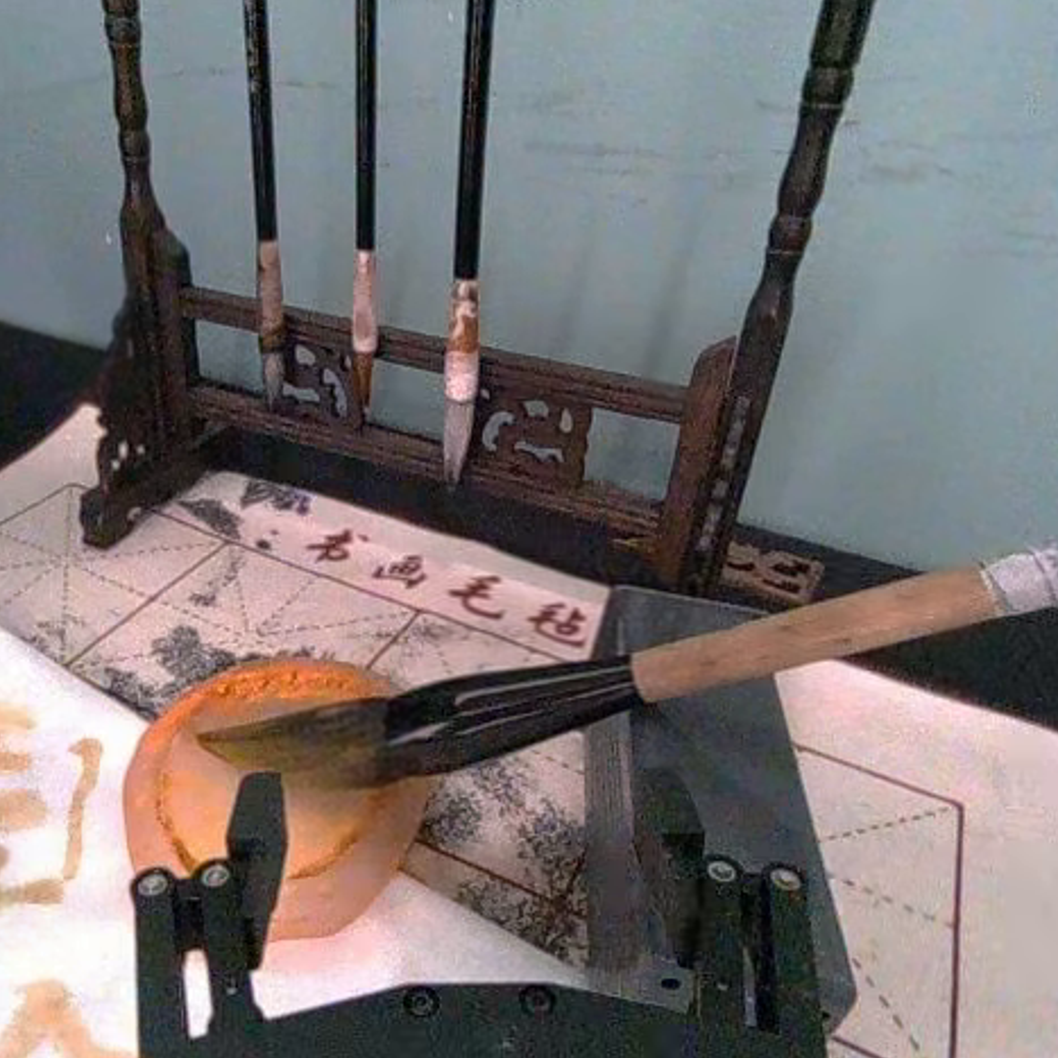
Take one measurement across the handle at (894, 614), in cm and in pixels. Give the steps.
Physical size ≈ 1.3 cm
Endpoints: (888, 585), (901, 641)
Size in pixels = √((901 − 888)² + (641 − 585)²) = 57 px
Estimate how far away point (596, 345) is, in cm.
43.8
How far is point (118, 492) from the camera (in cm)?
39.9
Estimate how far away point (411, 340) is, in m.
0.338
